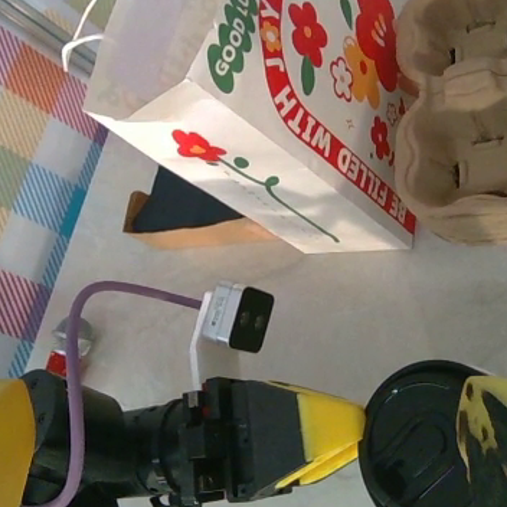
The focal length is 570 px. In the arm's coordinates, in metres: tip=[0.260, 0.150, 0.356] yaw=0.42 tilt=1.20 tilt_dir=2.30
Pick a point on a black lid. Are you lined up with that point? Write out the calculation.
Black lid: pixel (412, 468)
Spot straight below the gripper: right of the picture
Offset right in the picture ~ -0.065 m
Offset up in the picture ~ 0.028 m
Picture right, in the arm's axes = (cos(yaw), sin(yaw)) = (cos(0.42), sin(0.42)) = (0.913, 0.408)
Picture up, in the arm's axes = (-sin(yaw), cos(yaw)) = (-0.408, 0.913)
Move = offset right * picture right + offset up * picture up = -0.065 * (0.913, 0.408) + 0.028 * (-0.408, 0.913) = (-0.071, -0.001) m
Goal = tip + move = (0.260, 0.150) + (-0.071, -0.001) = (0.189, 0.149) m
Distance to move = sqrt((-0.071)**2 + (-0.001)**2) = 0.071 m
Lined up (within 0.02 m)? 0.071 >= 0.02, so no
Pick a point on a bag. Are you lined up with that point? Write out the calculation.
Bag: pixel (247, 69)
Spot straight below the gripper: right of the picture
Offset right in the picture ~ -0.076 m
Offset up in the picture ~ 0.229 m
Picture right, in the arm's axes = (cos(yaw), sin(yaw)) = (cos(0.42), sin(0.42)) = (0.913, 0.408)
Picture up, in the arm's axes = (-sin(yaw), cos(yaw)) = (-0.408, 0.913)
Move = offset right * picture right + offset up * picture up = -0.076 * (0.913, 0.408) + 0.229 * (-0.408, 0.913) = (-0.163, 0.178) m
Goal = tip + move = (0.260, 0.150) + (-0.163, 0.178) = (0.097, 0.328) m
Distance to move = sqrt((-0.163)**2 + 0.178**2) = 0.241 m
Lined up (within 0.02 m)? 0.241 >= 0.02, so no
